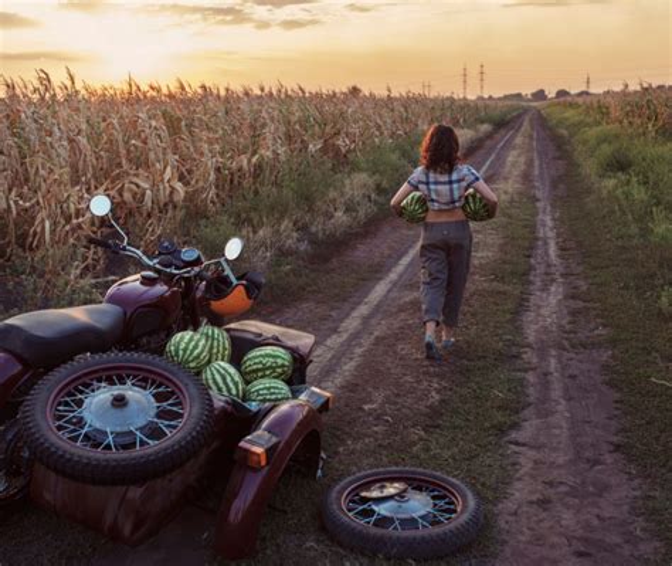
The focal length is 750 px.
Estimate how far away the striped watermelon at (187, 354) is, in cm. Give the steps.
Opposite edges: (165, 351), (209, 351)
Real size ≈ 27.3 cm
Size in pixels = 209 - 165 = 44 px
Depth = focal length · real size / size in pixels = 750 · 27.3 / 44 = 465.3 cm
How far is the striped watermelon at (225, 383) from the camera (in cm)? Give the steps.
Opposite edges: (202, 380), (243, 380)
Real size ≈ 25.3 cm
Size in pixels = 243 - 202 = 41 px
Depth = focal length · real size / size in pixels = 750 · 25.3 / 41 = 462.8 cm
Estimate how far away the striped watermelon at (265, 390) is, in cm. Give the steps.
Opposite edges: (244, 395), (292, 392)
Real size ≈ 29.8 cm
Size in pixels = √((292 - 244)² + (395 - 392)²) = 48 px
Depth = focal length · real size / size in pixels = 750 · 29.8 / 48 = 465.6 cm
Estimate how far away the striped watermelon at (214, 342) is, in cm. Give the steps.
Opposite edges: (209, 324), (224, 361)
Real size ≈ 25.8 cm
Size in pixels = √((224 - 209)² + (361 - 324)²) = 40 px
Depth = focal length · real size / size in pixels = 750 · 25.8 / 40 = 483.8 cm
